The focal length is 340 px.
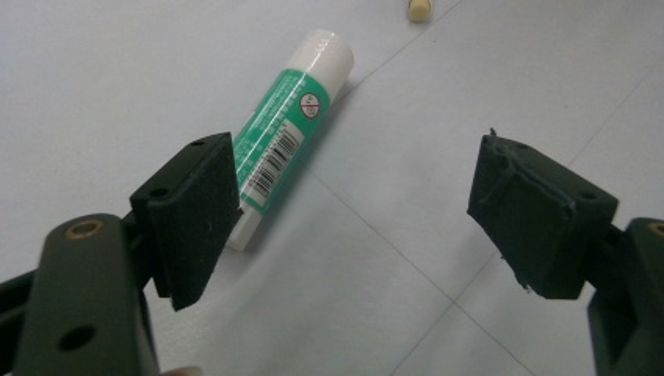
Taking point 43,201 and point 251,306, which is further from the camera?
point 43,201

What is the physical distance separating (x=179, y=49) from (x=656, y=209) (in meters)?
0.23

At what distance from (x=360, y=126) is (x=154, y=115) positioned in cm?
10.2

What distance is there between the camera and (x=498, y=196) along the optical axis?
0.09 meters

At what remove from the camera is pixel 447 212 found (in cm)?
13.2

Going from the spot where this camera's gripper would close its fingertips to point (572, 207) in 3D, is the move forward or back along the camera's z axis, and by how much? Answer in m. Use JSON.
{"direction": "back", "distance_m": 0.039}

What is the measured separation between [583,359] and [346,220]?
8.9 cm

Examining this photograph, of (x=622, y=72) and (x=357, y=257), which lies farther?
(x=622, y=72)

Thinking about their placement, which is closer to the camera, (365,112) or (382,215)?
(382,215)

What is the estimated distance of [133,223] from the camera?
0.07 m

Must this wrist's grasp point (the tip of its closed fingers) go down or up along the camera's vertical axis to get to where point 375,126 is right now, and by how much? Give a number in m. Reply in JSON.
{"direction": "up", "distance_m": 0.023}

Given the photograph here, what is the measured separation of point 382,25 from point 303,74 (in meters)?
0.07

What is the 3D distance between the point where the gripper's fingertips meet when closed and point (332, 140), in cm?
4.6

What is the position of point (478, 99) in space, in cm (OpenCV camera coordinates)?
(6.6, -4.0, 15.3)

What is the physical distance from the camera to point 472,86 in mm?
156

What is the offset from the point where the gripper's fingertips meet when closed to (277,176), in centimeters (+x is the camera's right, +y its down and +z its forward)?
(-2.5, 0.0, 1.9)

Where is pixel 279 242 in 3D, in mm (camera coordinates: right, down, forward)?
(-20, 21, 132)

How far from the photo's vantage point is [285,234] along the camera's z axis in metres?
0.13

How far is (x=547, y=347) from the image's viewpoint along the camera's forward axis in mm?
109

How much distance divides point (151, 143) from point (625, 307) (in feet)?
0.57

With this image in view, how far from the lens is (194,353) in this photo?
0.12m

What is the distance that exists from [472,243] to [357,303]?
48 millimetres

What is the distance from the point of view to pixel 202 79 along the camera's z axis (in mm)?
174

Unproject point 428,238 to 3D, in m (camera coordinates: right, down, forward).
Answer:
(0.036, 0.019, 0.128)

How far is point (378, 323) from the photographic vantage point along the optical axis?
0.12 metres
